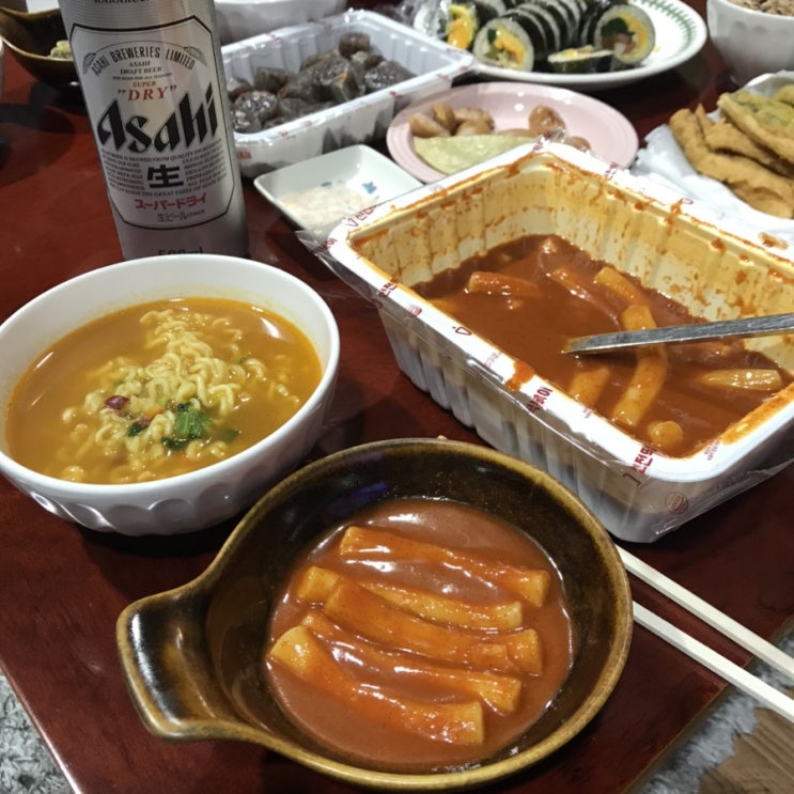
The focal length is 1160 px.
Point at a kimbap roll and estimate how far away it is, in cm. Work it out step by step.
Position in the image: (508, 45)
Endpoints: (475, 37), (545, 53)
Size in pixels = √((545 − 475)² + (53 − 37)²) = 72 px
Real size ≈ 5.0 cm
Depth = focal length × real size / size in pixels = 1160 × 5.0 / 72 = 80.6 cm
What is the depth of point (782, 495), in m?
0.511
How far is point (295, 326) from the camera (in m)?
0.526
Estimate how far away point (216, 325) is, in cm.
53.0
